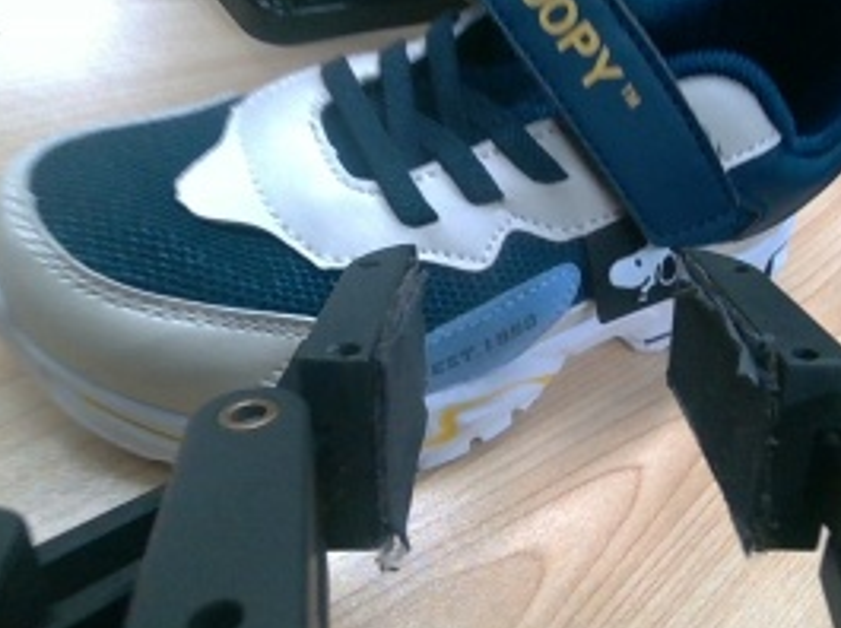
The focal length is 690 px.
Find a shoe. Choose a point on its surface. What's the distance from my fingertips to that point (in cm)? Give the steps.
Where the fingertips would meet: at (565, 325), depth ≈ 11.2 cm
Shoe: at (614, 118), depth ≈ 13.2 cm
Ahead = object depth - fingertip depth = 13.2 - 11.2 = 2.0 cm
Right of the fingertips ≈ 1.1 cm
Down from the fingertips ≈ -3.9 cm
Distance = sqrt(ahead^2 + right^2 + down^2) = sqrt(2.0^2 + 1.1^2 + (-3.9)^2) = 4.5 cm
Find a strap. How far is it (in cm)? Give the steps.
Location: (566, 23)
Edges: (564, 113), (654, 49)
Apparent size = sqrt((654 - 564)^2 + (113 - 49)^2) = 110 px
Actual size ≈ 2.0 cm
Distance from the camera = focal length * actual size / apparent size = 690 * 2.0 / 110 = 12.5 cm
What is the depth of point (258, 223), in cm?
13.1
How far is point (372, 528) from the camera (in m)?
0.084
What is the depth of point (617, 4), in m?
0.129
